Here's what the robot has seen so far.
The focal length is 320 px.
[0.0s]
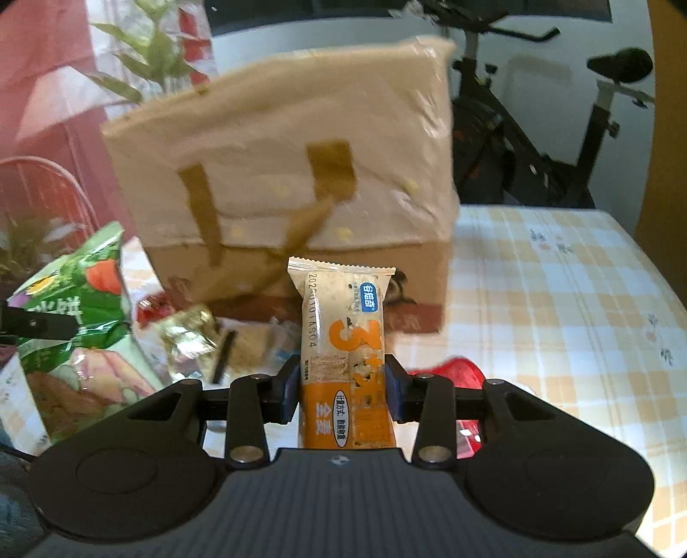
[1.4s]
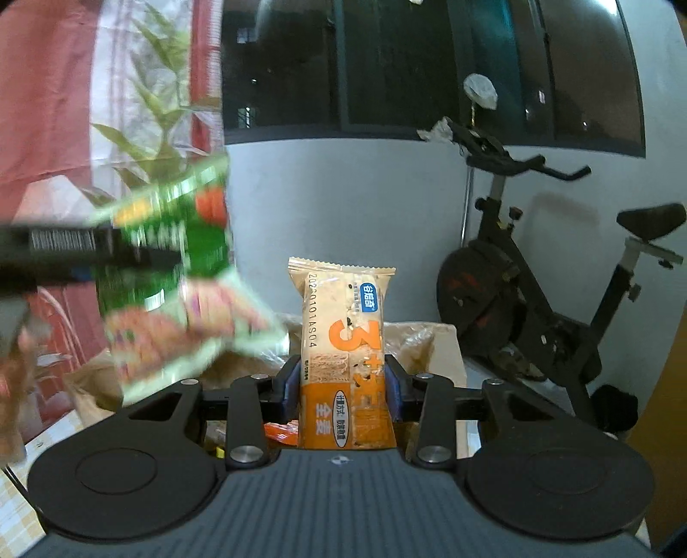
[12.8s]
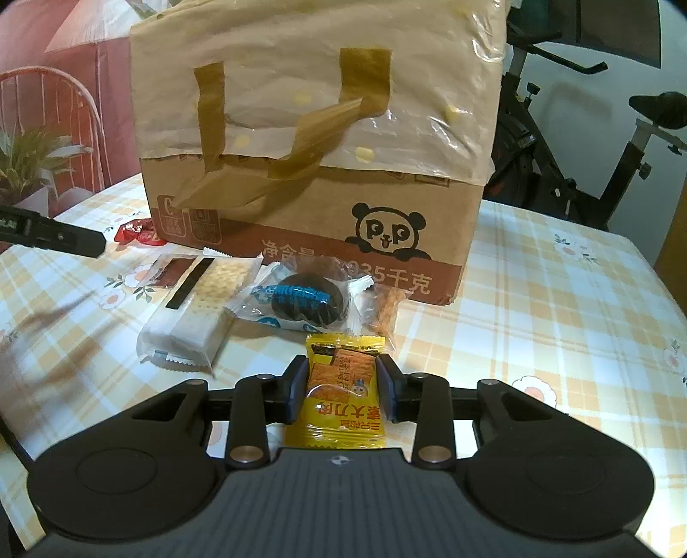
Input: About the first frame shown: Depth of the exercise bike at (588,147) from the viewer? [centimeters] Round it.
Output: around 70 centimetres
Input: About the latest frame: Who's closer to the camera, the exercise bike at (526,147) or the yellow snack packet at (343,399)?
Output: the yellow snack packet
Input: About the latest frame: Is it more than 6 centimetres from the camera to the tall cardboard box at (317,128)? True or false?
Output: true
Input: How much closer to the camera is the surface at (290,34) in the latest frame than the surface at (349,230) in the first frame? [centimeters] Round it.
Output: 7 centimetres
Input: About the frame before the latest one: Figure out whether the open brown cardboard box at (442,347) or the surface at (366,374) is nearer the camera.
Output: the surface at (366,374)
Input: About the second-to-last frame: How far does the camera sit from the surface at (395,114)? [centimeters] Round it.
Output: around 136 centimetres
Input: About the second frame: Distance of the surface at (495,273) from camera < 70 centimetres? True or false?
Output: false
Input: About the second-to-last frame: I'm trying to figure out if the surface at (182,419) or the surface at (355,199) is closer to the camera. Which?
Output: the surface at (182,419)
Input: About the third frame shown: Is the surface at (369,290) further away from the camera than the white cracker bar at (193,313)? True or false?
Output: true
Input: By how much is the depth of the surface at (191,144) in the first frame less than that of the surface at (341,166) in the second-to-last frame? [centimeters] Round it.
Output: 101 centimetres
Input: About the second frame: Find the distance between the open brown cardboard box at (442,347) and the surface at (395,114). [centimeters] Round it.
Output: around 143 centimetres
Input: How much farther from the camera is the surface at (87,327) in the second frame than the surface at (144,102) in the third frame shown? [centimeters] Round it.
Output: 29 centimetres
